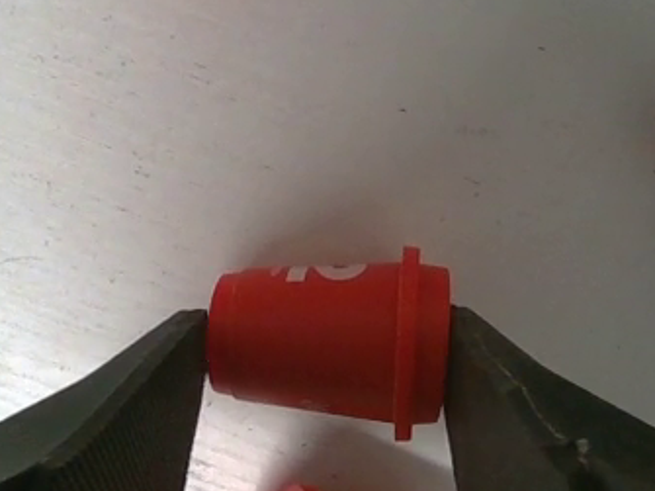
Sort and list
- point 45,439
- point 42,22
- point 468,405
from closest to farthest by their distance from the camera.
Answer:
1. point 45,439
2. point 468,405
3. point 42,22

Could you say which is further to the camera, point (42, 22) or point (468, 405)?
point (42, 22)

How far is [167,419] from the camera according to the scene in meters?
0.12

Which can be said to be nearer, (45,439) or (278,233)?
(45,439)

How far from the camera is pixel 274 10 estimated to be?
0.503 feet

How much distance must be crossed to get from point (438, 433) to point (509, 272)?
3.9 centimetres

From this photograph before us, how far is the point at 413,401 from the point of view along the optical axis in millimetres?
136

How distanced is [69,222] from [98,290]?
1.6 cm

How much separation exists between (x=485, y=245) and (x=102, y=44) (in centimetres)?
8.9

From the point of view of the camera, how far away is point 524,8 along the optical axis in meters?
0.16

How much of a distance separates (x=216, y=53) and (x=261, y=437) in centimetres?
8.3

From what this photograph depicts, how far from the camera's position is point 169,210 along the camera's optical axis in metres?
0.16

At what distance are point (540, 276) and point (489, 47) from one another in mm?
50

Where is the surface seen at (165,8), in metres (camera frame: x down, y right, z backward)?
(-0.047, -0.032, -0.152)

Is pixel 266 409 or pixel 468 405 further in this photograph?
pixel 266 409

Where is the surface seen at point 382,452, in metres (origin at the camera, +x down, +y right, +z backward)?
(0.046, 0.012, -0.172)

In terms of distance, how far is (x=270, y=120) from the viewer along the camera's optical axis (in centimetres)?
15.7

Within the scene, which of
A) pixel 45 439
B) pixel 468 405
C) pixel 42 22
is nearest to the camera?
pixel 45 439

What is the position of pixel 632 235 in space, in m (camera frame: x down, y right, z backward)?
(-0.002, 0.066, -0.166)

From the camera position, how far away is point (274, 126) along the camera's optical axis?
0.16 metres

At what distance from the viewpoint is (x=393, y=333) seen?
0.13 meters

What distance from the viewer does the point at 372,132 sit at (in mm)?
159
